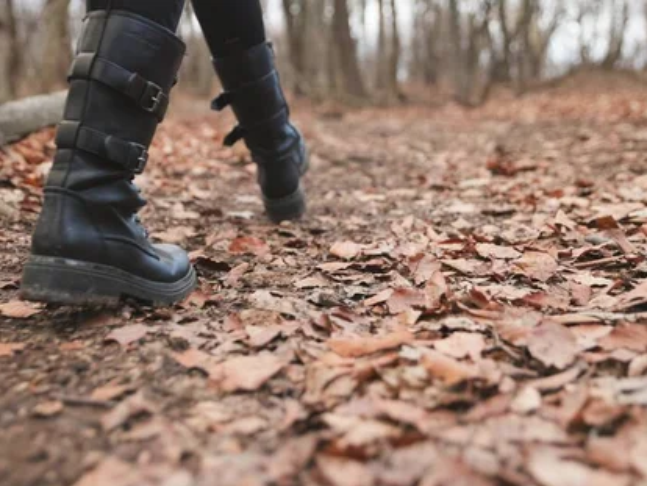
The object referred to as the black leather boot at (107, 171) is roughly 33.6 cm long.
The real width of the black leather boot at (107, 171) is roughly 10.2 cm.
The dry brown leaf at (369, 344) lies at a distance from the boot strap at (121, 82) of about 40.8 cm.
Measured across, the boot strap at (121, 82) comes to 2.6 cm.
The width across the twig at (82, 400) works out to 0.8 cm.
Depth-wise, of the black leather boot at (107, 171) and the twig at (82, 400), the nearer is the twig.
